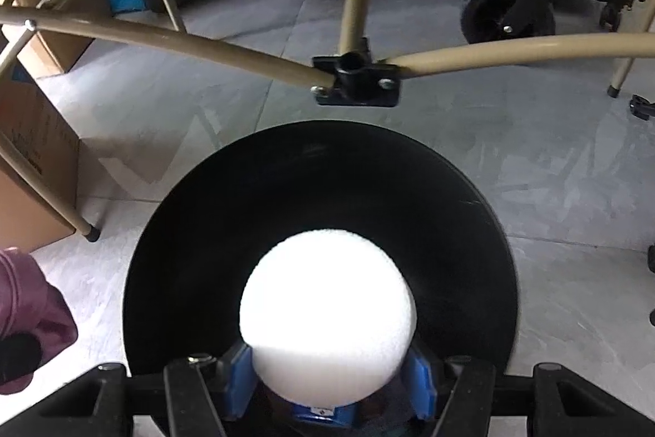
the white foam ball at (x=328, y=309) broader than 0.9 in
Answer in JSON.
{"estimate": true}
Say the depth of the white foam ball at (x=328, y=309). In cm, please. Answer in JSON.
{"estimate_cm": 11.8}
